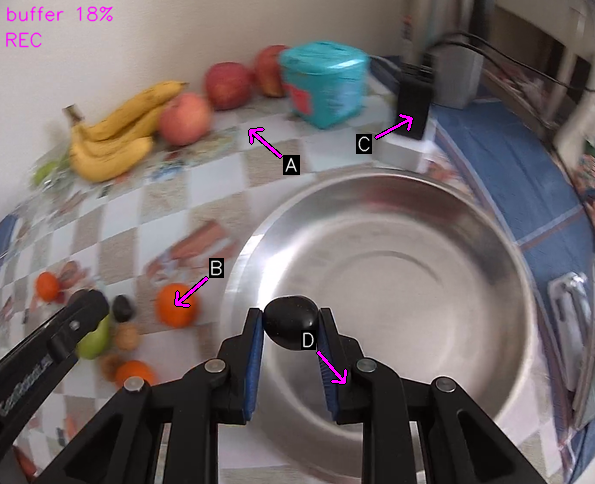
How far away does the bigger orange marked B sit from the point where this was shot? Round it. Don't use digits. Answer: eighteen centimetres
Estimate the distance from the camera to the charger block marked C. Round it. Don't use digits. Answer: twenty centimetres
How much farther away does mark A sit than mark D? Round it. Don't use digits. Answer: twenty-three centimetres
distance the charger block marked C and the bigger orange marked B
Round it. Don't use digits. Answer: twenty-five centimetres
